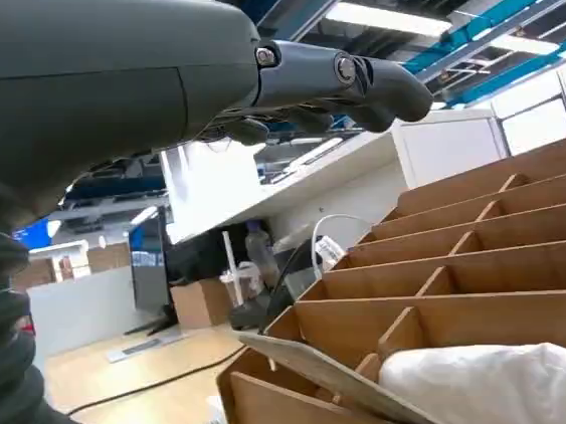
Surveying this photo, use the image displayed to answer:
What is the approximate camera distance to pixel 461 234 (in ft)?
0.633

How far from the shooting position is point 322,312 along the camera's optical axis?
0.727 ft

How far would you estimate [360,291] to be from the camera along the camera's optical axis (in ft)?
0.753

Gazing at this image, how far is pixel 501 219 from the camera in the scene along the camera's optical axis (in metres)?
0.176

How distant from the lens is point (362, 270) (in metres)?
0.226

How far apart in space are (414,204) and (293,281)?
509 millimetres

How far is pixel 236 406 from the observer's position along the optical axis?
216 mm

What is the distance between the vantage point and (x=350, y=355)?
0.210 meters

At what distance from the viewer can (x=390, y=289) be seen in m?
0.210

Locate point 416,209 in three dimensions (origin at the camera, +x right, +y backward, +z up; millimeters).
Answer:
(87, -273, 2)

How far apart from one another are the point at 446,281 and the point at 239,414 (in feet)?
0.404

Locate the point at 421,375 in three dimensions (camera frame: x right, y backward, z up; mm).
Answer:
(44, -132, -52)

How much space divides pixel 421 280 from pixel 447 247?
0.077 ft

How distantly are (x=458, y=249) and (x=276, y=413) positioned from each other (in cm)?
10.3

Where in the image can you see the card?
(340,381)
